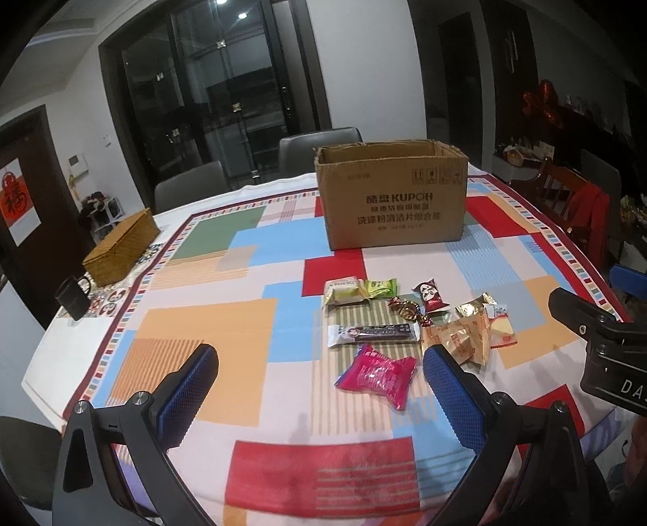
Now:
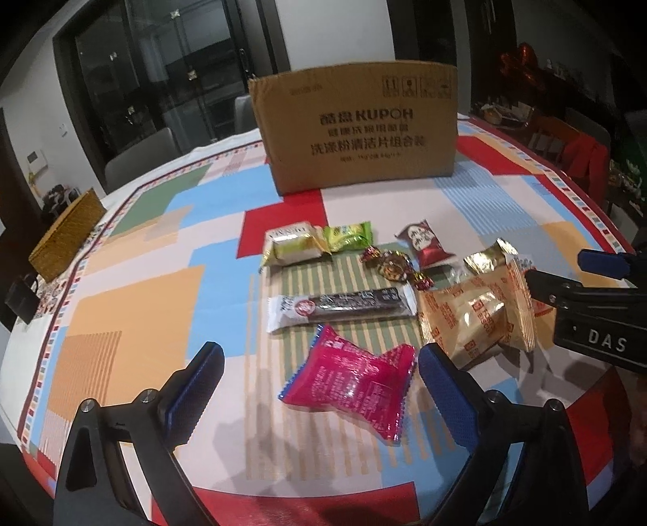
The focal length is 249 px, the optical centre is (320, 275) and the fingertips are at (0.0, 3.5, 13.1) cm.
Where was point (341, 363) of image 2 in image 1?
[375, 364]
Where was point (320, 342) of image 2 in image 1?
[362, 352]
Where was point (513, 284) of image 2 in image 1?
[481, 325]
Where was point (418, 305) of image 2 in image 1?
[421, 335]
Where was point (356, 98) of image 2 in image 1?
[393, 184]
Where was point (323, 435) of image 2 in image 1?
[360, 406]
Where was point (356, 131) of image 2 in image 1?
[391, 209]
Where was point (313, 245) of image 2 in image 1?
[359, 293]
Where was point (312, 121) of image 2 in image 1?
[360, 200]
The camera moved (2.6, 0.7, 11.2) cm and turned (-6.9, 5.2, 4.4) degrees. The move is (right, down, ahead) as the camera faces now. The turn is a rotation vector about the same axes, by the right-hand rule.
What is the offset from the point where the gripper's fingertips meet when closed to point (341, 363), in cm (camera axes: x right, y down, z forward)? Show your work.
Match in image 1: (375, 364)
Lens distortion: too large to triangulate
Estimated depth ≈ 12.5 cm
Right of the camera ≈ 1.1 cm
Down from the camera ≈ 4.7 cm
Offset = (right, down, depth) - fingertips = (1.1, 4.7, 12.5) - (0.0, 3.5, 13.1) = (1.1, 1.2, -0.6) cm
Between the fingers? yes
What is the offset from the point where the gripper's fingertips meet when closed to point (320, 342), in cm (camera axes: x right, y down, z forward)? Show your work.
Match in image 1: (362, 352)
Lens distortion: too large to triangulate
Estimated depth ≈ 14.5 cm
Right of the camera = (x - centre x) · depth / focal length = (320 - 320) · 14.5 / 249 = 0.0 cm
Down from the camera = (y - centre y) · depth / focal length = (342 - 275) · 14.5 / 249 = 3.9 cm
Offset = (right, down, depth) - fingertips = (0.0, 3.9, 14.5) - (0.0, 3.5, 13.1) = (0.0, 0.4, 1.4) cm
Between the fingers? maybe
